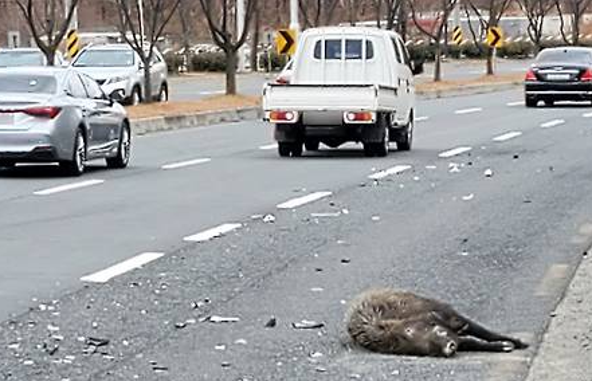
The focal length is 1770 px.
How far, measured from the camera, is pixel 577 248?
47.6 ft

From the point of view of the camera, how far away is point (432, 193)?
767 inches

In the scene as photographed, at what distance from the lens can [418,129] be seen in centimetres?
3399

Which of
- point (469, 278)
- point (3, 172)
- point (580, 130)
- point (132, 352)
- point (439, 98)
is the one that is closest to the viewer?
point (132, 352)

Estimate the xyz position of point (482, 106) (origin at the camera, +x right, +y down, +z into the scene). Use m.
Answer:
(4.67, -2.10, 44.63)

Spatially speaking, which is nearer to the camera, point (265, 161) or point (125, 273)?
point (125, 273)

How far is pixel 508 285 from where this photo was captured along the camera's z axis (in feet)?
40.6

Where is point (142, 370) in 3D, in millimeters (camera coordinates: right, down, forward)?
(-793, 935, 9166)

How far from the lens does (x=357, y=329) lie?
978cm

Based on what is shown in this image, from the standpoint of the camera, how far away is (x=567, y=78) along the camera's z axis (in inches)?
1719

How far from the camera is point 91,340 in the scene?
10.0 metres

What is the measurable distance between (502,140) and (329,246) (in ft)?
51.5

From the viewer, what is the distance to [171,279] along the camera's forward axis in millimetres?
12451

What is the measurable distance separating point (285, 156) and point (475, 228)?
1060 cm

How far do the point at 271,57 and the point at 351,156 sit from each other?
49.1 metres

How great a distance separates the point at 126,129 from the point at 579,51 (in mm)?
23143

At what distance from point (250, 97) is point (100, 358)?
36048 millimetres

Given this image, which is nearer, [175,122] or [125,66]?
[175,122]

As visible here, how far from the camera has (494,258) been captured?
1382cm

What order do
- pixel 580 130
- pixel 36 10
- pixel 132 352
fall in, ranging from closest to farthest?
pixel 132 352 < pixel 580 130 < pixel 36 10

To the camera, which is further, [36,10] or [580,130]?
[36,10]

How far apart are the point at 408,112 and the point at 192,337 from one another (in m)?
18.0

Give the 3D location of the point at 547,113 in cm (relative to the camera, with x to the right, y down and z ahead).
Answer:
(567, -174, 4027)
